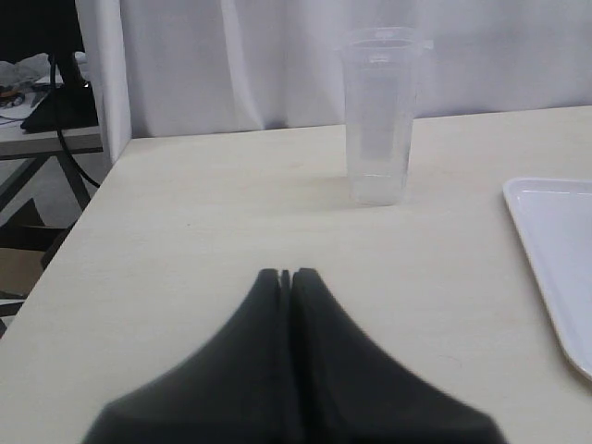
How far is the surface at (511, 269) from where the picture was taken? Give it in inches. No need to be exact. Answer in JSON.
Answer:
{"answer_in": 15}
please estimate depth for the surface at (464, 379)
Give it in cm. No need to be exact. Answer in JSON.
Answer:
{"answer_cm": 31}
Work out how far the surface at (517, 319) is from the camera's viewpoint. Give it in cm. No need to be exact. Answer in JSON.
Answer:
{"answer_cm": 35}
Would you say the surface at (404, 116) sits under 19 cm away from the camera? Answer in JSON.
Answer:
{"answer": false}
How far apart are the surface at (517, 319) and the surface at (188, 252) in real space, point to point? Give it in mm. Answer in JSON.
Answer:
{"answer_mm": 289}
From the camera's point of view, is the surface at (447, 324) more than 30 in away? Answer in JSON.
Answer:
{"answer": false}
